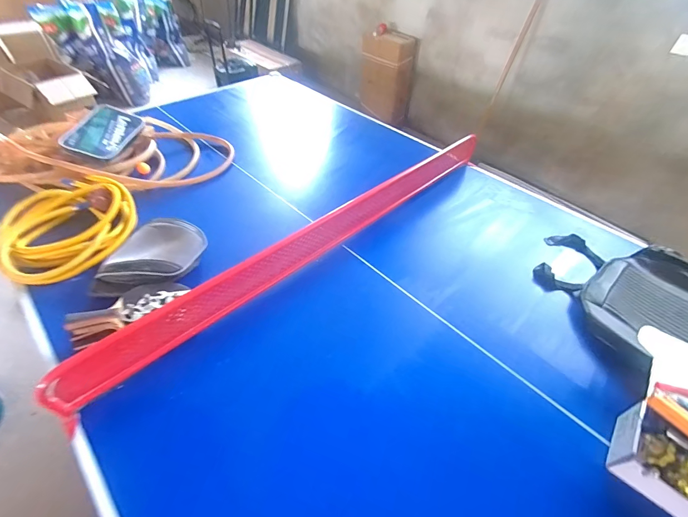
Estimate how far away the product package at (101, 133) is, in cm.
123.9
